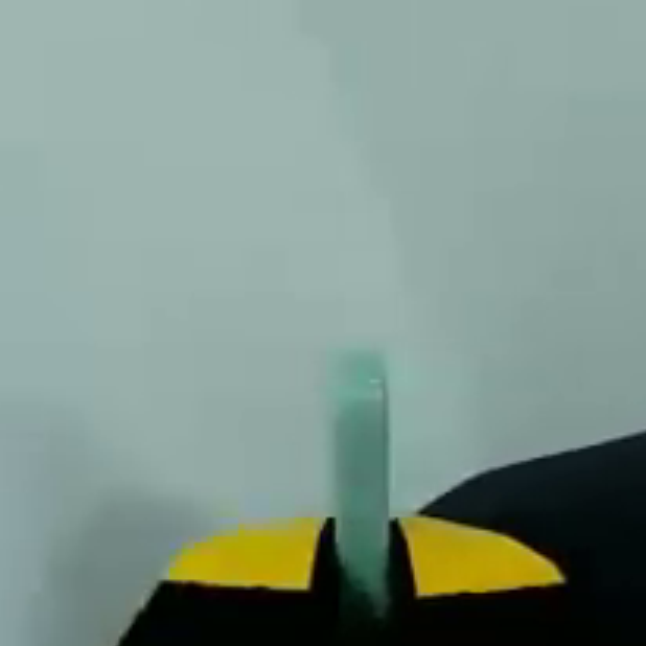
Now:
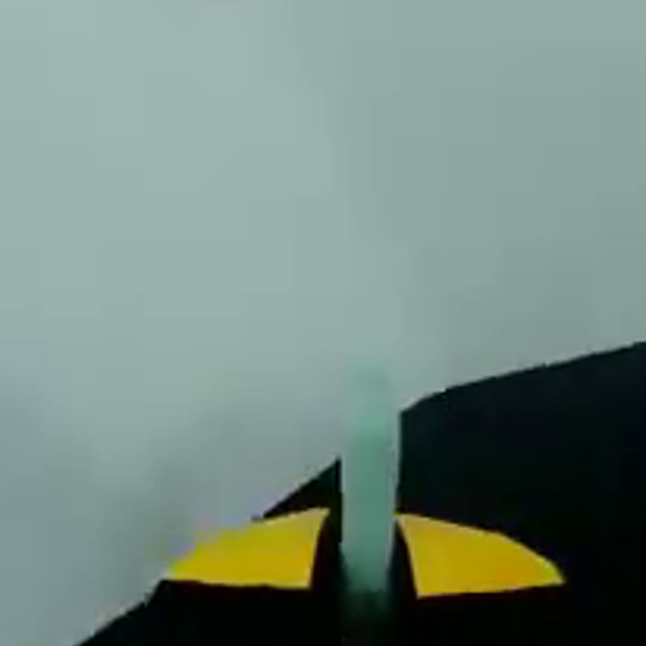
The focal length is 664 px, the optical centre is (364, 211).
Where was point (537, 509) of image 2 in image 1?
[557, 543]
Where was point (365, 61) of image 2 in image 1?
[437, 196]
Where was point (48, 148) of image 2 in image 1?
[188, 262]
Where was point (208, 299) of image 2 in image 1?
[308, 386]
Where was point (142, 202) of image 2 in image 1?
[260, 307]
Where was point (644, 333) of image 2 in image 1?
out of view
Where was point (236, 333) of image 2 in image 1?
[329, 414]
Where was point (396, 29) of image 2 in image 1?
[463, 172]
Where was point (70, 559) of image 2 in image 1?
hidden
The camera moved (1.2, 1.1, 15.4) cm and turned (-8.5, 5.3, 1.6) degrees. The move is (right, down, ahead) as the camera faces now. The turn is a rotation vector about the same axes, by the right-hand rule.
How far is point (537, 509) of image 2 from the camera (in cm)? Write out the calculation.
Same point in image 1: (557, 543)
Lens distortion: too large to triangulate
Estimated depth ≈ 35.5 cm
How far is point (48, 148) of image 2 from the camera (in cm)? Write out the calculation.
Same point in image 1: (188, 262)
Lens distortion: too large to triangulate
Estimated depth ≈ 48.0 cm
